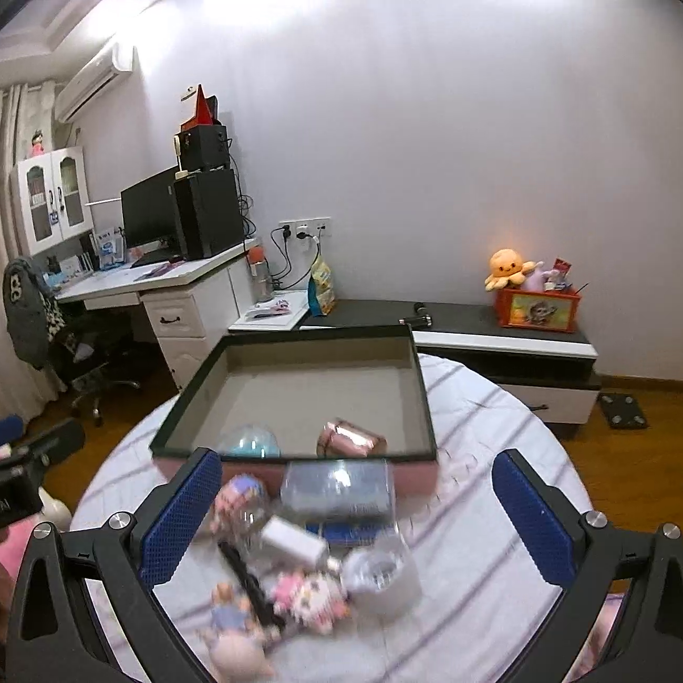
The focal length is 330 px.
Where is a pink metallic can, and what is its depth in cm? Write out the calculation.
Position in the image: (341, 440)
Edges: (318, 437), (384, 439)
Size in the image = sqrt((384 - 318)^2 + (439 - 437)^2) = 66 px
True size: about 6.0 cm
Distance from the camera = focal length * true size / size in the image = 330 * 6.0 / 66 = 30.0 cm
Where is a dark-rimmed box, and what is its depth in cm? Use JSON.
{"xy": [289, 382], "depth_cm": 44.1}
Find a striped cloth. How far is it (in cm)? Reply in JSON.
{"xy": [487, 598], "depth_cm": 18.0}
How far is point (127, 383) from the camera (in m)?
1.631
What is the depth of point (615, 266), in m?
1.063
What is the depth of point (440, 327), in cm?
119.8
